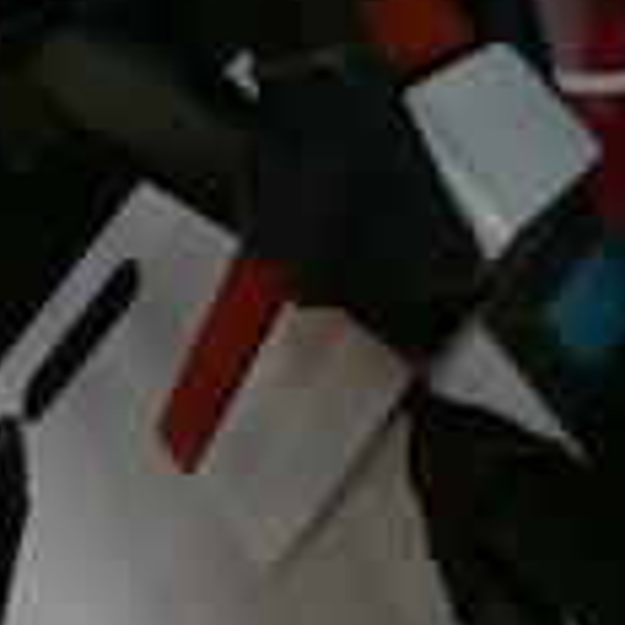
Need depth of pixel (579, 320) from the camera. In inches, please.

~11.5 in.

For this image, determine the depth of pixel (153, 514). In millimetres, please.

~344 mm.

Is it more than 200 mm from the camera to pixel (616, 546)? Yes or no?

No.

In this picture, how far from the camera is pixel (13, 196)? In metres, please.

~0.474 m.

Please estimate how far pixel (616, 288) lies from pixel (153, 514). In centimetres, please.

~18.4 cm.

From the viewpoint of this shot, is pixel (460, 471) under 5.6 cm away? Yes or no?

No.

